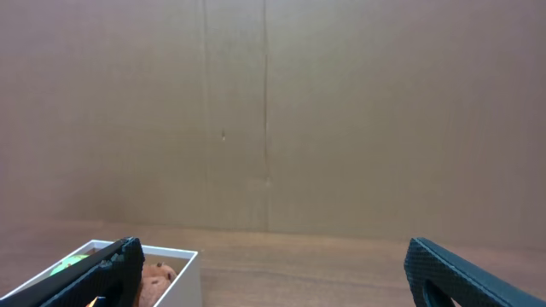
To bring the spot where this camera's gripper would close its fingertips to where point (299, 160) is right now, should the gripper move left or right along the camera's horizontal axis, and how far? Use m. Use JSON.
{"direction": "right", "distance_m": 0.067}

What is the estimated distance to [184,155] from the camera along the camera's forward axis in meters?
0.673

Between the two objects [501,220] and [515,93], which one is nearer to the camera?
[515,93]

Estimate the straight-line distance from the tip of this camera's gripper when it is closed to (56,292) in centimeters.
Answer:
5.8

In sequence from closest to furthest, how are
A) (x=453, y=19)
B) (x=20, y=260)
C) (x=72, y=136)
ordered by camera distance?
(x=453, y=19) → (x=20, y=260) → (x=72, y=136)

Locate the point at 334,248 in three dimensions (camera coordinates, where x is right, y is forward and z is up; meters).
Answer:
(0.142, 0.610, -0.213)

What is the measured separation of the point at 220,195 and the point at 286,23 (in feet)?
1.379

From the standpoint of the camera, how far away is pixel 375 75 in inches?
22.51

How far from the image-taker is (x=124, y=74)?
0.650 meters

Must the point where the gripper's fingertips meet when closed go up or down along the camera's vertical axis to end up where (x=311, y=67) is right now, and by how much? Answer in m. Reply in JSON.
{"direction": "up", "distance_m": 0.214}

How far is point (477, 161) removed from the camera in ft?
1.897

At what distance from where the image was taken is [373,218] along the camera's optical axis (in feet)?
2.090

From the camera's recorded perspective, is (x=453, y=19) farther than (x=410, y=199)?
No

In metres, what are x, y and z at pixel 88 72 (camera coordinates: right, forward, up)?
(-0.440, 0.663, 0.194)

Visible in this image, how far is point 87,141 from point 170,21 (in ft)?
1.224

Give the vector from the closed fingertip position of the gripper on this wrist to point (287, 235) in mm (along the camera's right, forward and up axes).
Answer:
(40, 572, -166)

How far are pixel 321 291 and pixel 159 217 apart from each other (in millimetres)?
455

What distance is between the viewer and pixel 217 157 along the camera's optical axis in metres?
0.661

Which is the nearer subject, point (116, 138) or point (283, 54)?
point (283, 54)

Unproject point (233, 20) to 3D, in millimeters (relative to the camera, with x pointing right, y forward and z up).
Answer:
(-79, 588, 282)

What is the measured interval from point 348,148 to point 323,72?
175 millimetres

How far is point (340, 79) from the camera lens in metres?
0.583

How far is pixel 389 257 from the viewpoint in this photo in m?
0.572

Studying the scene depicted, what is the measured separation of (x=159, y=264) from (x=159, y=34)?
0.489 meters

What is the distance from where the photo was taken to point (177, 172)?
0.686m

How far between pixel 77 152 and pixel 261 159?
1.600 ft

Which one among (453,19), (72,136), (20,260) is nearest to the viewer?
(453,19)
